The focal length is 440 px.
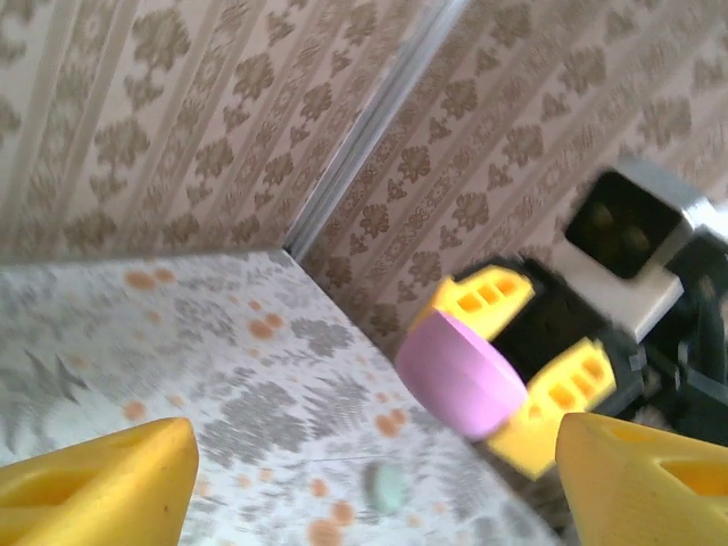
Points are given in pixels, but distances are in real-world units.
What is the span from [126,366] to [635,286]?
0.498 m

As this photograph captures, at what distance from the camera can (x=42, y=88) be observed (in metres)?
0.441

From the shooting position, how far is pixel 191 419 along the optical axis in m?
0.487

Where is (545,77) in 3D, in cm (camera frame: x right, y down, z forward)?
(28.2, -31.1, 69.9)

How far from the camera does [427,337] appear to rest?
0.442 ft

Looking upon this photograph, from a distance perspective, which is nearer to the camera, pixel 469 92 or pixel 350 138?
pixel 469 92

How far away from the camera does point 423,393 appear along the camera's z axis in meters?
0.131

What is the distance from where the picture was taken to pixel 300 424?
572 mm

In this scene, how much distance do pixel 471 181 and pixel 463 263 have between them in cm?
14.4

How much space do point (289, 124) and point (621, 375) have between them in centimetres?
65.7

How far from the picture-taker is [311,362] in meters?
0.683

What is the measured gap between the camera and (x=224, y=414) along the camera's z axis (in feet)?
1.699

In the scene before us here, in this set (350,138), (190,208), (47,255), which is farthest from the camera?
(350,138)

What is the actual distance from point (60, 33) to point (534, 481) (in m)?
0.889

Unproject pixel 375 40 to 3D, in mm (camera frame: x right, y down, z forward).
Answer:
(13, -384, 725)

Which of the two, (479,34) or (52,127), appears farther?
(479,34)

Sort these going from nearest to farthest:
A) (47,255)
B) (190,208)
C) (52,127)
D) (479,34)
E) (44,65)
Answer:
(44,65) → (52,127) → (47,255) → (190,208) → (479,34)

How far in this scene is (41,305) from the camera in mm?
489

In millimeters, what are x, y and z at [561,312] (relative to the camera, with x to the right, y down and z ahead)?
(94, 19, 214)

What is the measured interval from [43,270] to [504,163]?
680mm

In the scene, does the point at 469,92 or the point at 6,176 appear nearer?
the point at 6,176

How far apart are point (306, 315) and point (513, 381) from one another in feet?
2.177

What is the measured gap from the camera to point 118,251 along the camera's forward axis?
65.4 centimetres
